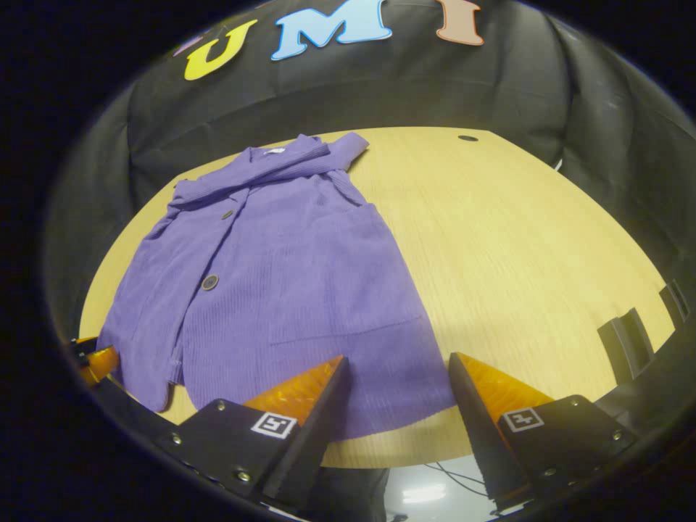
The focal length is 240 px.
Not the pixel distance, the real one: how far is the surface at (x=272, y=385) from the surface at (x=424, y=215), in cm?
~23.6 centimetres

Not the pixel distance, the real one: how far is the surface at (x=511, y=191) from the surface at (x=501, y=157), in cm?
~17.0 centimetres

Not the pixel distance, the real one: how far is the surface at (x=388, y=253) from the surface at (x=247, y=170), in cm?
~30.8 centimetres

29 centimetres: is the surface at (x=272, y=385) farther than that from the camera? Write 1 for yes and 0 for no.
0

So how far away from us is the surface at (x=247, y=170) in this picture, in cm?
~34.8 centimetres

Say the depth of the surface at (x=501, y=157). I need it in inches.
~13.9 inches

